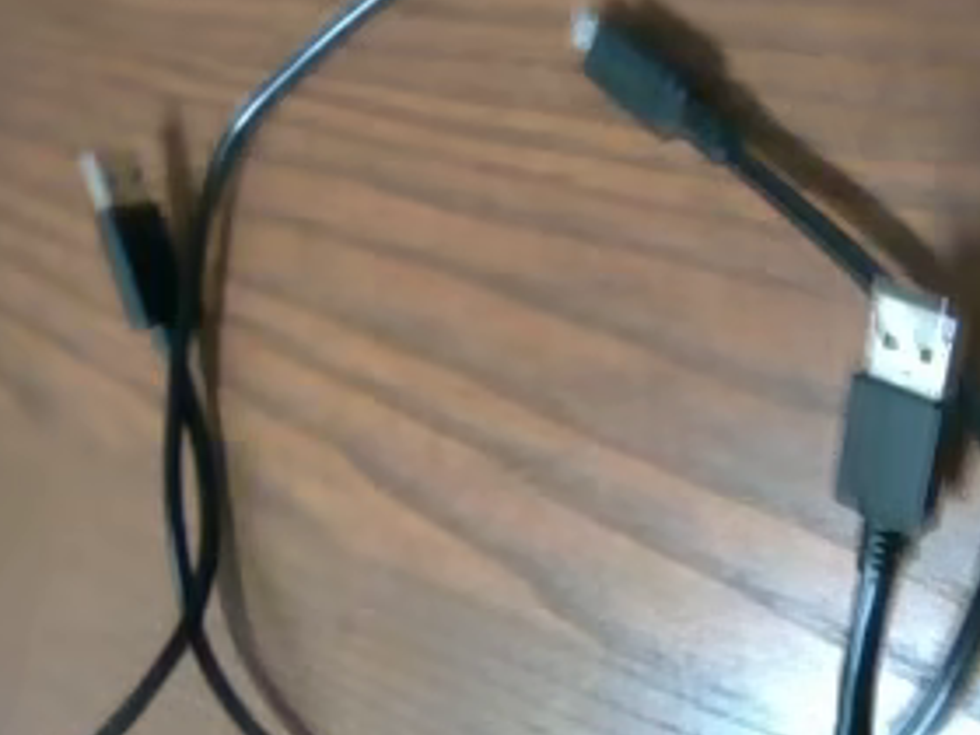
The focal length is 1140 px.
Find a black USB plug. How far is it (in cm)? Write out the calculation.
Pixel: (904, 383)
Opposite edges: (882, 530), (917, 294)
Size in the image = √((917 − 882)² + (530 − 294)²) = 239 px
Real size ≈ 3.4 cm
Depth = focal length × real size / size in the image = 1140 × 3.4 / 239 = 16.2 cm
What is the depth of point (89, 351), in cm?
28.1
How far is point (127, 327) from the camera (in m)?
0.271
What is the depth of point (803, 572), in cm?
18.0
